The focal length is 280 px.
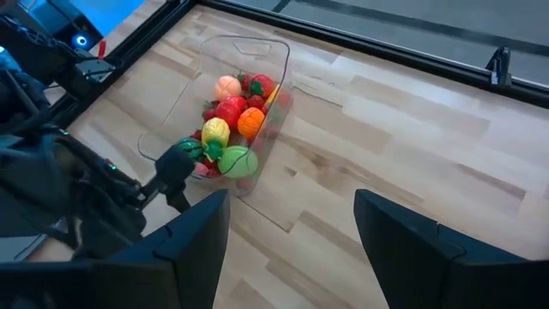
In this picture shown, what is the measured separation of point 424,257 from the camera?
6.8 centimetres

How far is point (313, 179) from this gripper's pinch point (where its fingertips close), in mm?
333

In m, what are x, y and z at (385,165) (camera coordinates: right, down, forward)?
(0.169, 0.018, 0.422)

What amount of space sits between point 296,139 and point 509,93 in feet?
1.095

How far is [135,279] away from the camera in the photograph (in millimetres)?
43

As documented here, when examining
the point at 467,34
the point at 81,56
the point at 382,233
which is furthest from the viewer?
the point at 467,34

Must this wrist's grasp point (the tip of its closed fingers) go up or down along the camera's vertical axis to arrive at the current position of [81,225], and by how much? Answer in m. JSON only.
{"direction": "down", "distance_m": 0.047}

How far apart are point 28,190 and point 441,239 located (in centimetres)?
27.2

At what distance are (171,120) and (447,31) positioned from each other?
171.8 cm

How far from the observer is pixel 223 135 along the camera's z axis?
1.455 feet

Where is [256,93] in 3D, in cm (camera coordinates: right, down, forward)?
(-3.2, -10.9, 50.7)

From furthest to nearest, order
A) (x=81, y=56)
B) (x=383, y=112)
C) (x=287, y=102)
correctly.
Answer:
(x=81, y=56) → (x=287, y=102) → (x=383, y=112)

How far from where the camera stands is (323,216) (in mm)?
406

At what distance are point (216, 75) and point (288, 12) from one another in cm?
169.6

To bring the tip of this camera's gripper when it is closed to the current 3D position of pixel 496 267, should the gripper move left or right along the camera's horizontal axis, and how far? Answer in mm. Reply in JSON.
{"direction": "right", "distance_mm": 29}

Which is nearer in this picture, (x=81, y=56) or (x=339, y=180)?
(x=339, y=180)

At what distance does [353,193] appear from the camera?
41.2 cm

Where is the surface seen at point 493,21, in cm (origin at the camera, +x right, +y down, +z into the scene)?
(124.6, -74.9, 156.7)

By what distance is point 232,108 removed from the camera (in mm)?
472

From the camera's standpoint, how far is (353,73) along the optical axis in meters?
0.519

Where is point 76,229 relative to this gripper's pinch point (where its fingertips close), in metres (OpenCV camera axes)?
(-0.188, 0.050, 0.141)

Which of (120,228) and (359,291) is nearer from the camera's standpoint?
(120,228)

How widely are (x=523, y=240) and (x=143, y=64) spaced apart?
79.3 centimetres

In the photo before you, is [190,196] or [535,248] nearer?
[535,248]

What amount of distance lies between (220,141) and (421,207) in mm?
307

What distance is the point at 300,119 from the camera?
496mm

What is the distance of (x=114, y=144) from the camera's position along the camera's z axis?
0.587 meters
